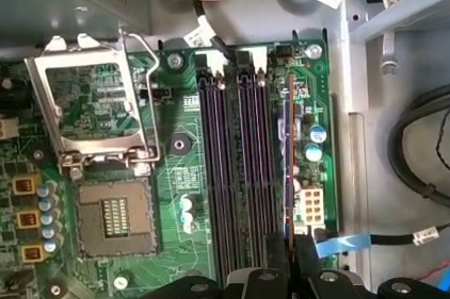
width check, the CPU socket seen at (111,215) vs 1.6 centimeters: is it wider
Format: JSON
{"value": true}
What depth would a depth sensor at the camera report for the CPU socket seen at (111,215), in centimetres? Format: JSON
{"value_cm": 22.5}
